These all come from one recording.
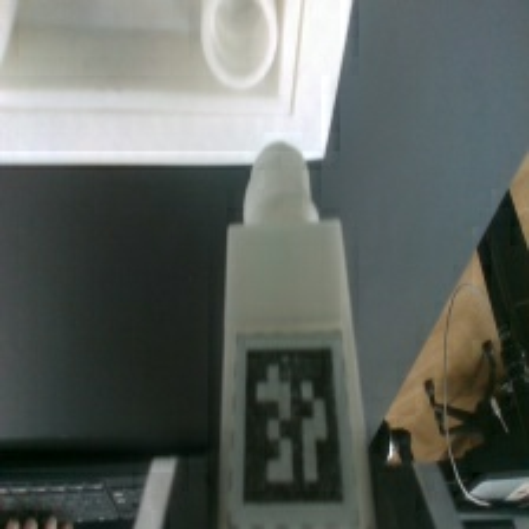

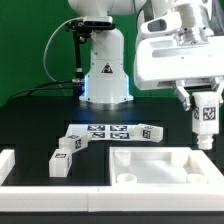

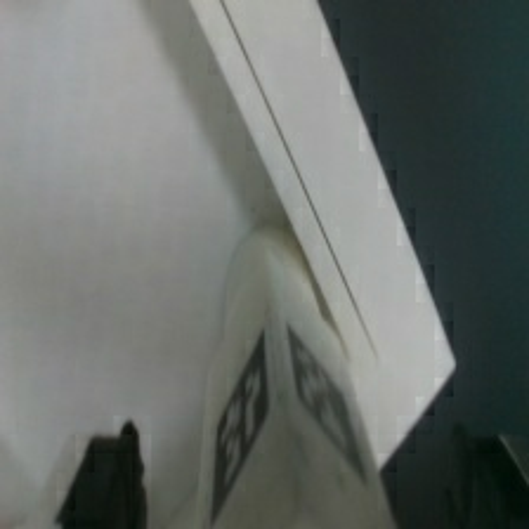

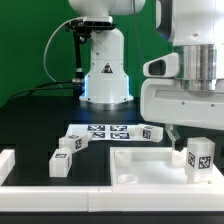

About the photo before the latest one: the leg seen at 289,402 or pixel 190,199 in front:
leg seen at 289,402
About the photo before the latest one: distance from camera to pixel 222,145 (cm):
13
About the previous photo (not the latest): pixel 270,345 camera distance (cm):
9
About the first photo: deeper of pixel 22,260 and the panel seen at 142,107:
pixel 22,260
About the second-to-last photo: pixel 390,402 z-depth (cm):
13
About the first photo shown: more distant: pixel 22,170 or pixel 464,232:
pixel 464,232
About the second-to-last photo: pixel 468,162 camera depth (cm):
15
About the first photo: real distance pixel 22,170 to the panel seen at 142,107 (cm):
9
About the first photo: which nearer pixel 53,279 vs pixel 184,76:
pixel 184,76
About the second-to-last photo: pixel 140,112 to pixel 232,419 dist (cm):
8
